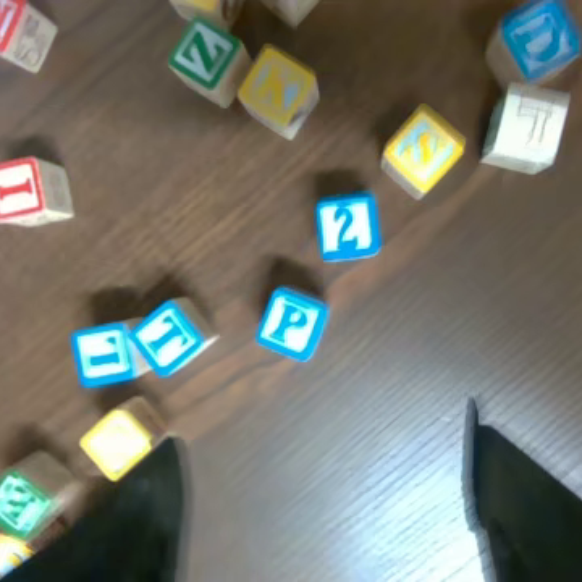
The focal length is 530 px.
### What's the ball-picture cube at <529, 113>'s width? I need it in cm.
3.4

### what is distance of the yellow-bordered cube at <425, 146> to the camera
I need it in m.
0.259

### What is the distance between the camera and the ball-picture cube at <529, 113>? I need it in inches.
10.0

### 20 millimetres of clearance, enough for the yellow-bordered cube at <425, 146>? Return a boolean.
False

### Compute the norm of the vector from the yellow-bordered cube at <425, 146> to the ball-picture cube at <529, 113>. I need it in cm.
5.2

